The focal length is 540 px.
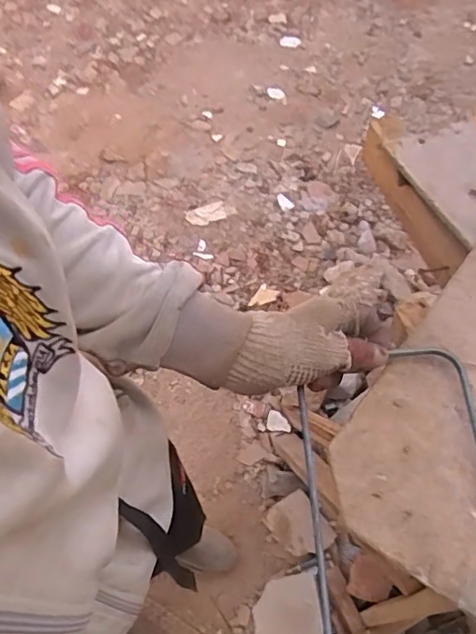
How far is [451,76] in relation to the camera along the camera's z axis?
7.172 ft

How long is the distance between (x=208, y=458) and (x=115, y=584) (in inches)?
41.47

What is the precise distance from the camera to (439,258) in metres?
0.603

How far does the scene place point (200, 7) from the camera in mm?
2287

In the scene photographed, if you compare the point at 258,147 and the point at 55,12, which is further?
the point at 55,12

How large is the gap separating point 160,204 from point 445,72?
1210 millimetres

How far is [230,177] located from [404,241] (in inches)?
24.16

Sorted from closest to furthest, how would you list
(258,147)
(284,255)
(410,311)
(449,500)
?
(449,500) < (410,311) < (284,255) < (258,147)

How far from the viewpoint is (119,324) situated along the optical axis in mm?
411

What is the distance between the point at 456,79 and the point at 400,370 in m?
2.095

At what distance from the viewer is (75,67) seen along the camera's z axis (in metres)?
2.242

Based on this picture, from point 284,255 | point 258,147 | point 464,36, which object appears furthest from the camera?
point 464,36

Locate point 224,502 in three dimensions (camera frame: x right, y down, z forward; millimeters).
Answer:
(-37, 492, 1365)

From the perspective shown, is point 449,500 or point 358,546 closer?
point 449,500

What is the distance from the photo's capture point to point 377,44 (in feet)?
7.156

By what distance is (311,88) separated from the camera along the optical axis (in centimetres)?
214.8

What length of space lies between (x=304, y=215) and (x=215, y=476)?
90.8 centimetres

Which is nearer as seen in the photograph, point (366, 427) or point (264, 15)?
point (366, 427)

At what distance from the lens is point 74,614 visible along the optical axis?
255 millimetres

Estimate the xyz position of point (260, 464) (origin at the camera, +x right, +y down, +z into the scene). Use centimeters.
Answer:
(6.1, 39.6, 137.8)

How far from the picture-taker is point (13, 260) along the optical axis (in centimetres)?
20.6

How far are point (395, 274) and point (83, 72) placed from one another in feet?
4.534

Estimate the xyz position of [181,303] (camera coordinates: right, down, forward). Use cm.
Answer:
(-3.9, -0.6, 40.5)
